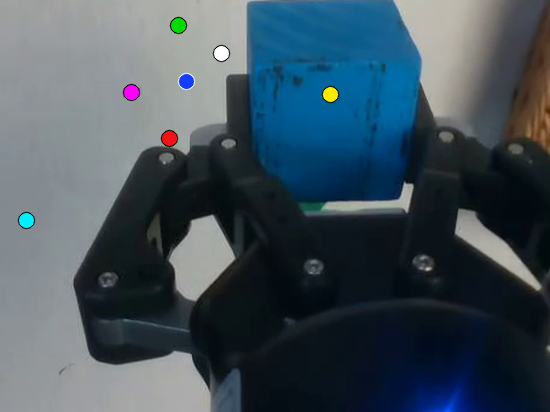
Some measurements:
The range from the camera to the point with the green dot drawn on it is 440 mm.
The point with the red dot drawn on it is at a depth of 480 mm.
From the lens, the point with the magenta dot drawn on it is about 457 mm away.
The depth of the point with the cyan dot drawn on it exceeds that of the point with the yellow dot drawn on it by 311 mm.
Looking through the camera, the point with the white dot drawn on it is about 454 mm away.
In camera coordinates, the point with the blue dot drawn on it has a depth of 460 mm.
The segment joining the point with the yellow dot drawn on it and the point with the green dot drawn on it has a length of 279 mm.
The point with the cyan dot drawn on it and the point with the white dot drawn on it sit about 176 mm from each other.
